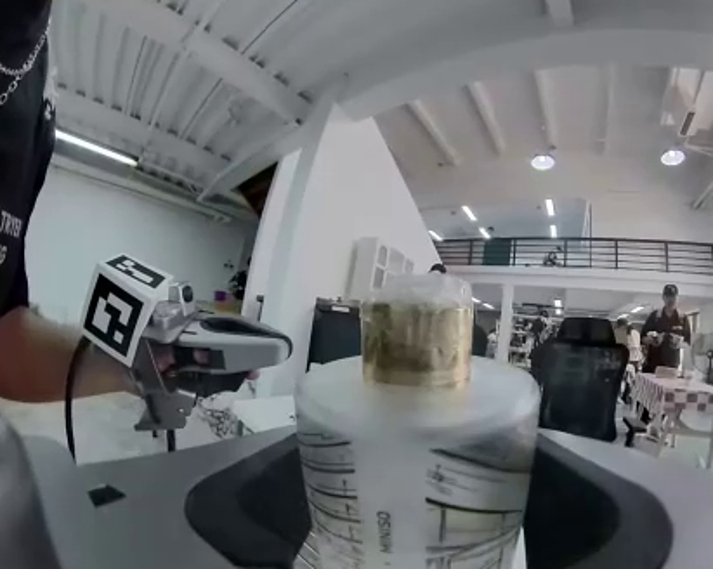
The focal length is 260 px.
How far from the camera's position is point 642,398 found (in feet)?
3.949

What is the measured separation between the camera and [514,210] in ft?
20.001

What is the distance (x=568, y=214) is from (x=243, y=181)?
24.534 feet

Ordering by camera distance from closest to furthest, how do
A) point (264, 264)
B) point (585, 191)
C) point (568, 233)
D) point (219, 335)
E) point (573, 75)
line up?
point (219, 335)
point (264, 264)
point (573, 75)
point (585, 191)
point (568, 233)

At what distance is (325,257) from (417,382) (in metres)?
2.804

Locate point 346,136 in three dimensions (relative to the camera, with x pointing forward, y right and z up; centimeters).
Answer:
(179.9, -11.1, 107.1)

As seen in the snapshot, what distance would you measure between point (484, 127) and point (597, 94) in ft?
9.313

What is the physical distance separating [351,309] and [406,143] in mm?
6628

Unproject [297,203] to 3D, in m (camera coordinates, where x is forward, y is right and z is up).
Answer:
(1.624, -0.373, 0.495)

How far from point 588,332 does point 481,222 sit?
254.37 inches

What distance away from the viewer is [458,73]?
1171 millimetres

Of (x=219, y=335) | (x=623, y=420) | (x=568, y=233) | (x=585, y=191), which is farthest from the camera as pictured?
(x=568, y=233)

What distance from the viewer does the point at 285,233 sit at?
1.637m

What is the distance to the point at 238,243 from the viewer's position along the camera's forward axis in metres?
4.981

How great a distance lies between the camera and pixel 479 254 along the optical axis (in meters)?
6.516

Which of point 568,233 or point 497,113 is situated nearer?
point 497,113

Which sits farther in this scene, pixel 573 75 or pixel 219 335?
pixel 573 75

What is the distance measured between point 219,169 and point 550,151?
6.561 meters

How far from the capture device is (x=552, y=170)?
5400 mm

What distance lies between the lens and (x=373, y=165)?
3359mm

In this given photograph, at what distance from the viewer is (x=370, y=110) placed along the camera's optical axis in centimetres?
167.1

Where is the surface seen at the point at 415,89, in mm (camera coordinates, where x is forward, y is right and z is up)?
(1382, 301, 1209)

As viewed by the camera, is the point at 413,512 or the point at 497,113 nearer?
the point at 413,512
